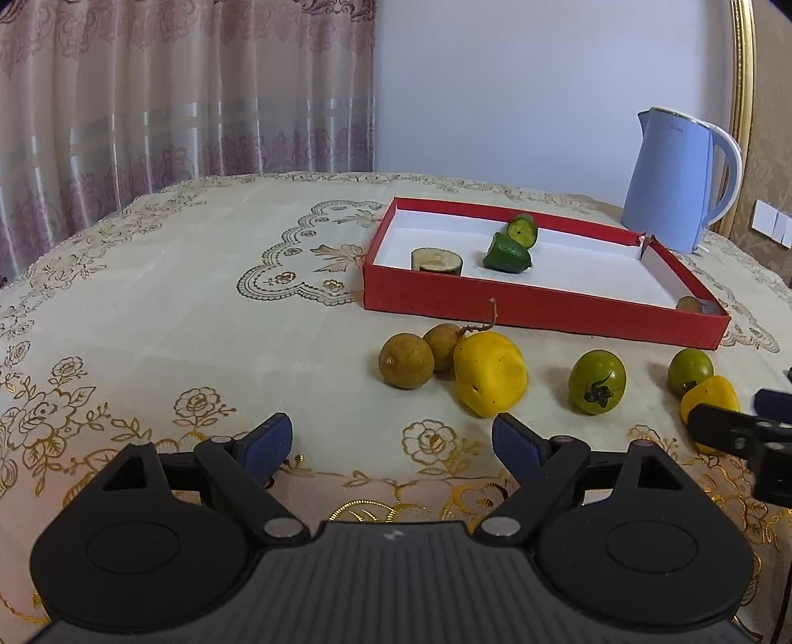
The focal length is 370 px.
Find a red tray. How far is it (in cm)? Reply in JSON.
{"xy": [589, 283], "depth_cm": 31.8}
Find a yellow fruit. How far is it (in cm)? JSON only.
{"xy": [490, 372], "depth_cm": 17.2}
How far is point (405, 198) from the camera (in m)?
0.391
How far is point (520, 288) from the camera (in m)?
0.229
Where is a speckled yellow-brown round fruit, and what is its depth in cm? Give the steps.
Location: (405, 356)
Edge pixels: (380, 351), (432, 371)
Size in the image = sqrt((432 - 380)^2 + (371 - 351)^2) = 56 px
Real size ≈ 2.8 cm
Depth = focal length * real size / size in the image = 370 * 2.8 / 56 = 18.5 cm
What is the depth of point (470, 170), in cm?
123.8
